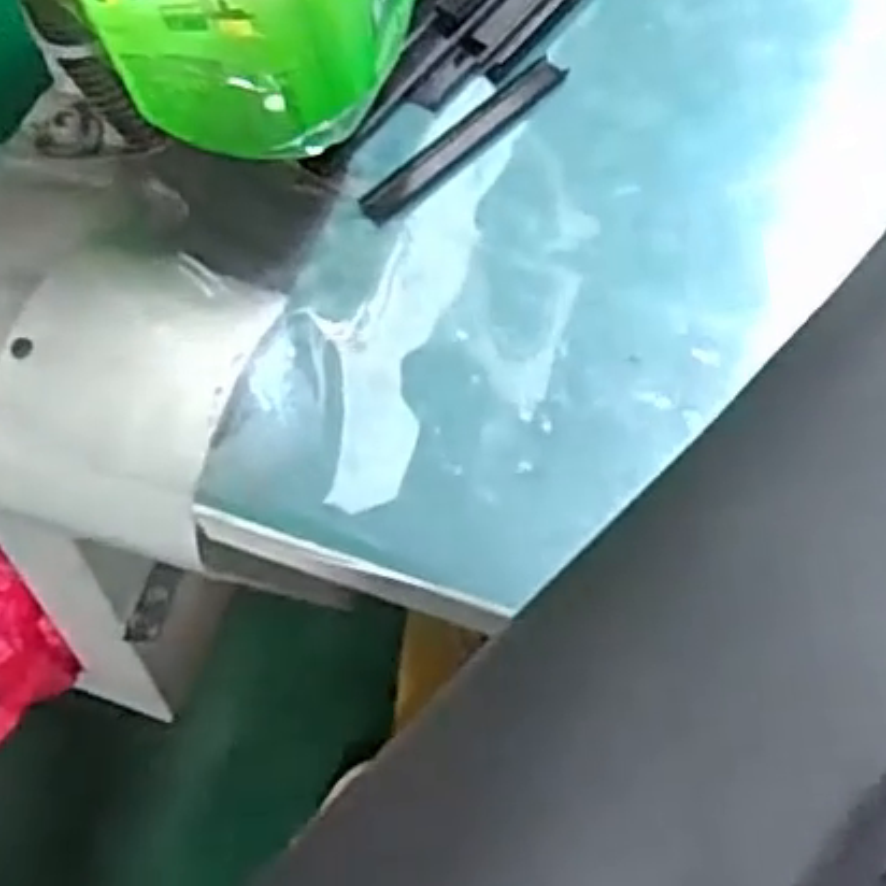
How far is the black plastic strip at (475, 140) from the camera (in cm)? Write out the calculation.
Edges: (367, 218), (557, 66)
Physical span ≈ 8.4 cm
Span in pixels = sqrt((557 - 367)^2 + (218 - 66)^2) = 243 px
Focal length ≈ 1260 px
Distance from the camera = focal length * physical span / span in pixels = 1260 * 8.4 / 243 = 43.6 cm
